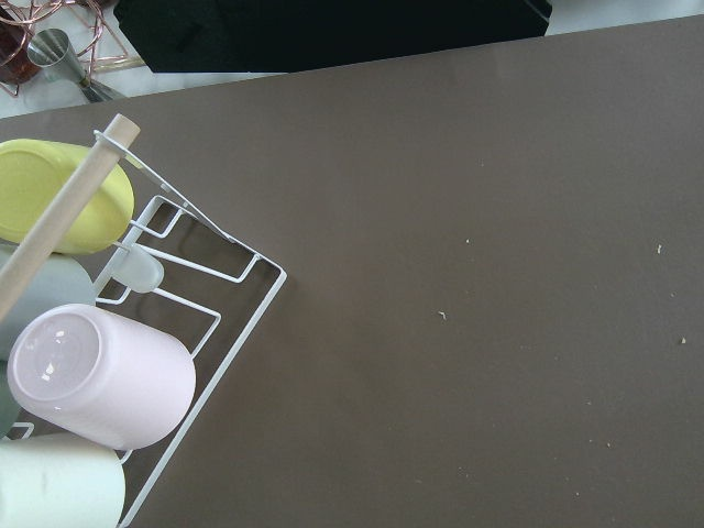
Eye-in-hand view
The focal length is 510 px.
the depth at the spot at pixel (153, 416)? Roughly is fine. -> Around 29 centimetres
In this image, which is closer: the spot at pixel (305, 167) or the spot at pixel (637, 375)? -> The spot at pixel (637, 375)
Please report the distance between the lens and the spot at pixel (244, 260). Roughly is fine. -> Around 42 centimetres
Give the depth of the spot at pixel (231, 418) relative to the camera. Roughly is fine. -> Around 39 centimetres
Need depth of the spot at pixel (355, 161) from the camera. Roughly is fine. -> Around 44 centimetres
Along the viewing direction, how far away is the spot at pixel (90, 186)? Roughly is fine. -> Around 26 centimetres
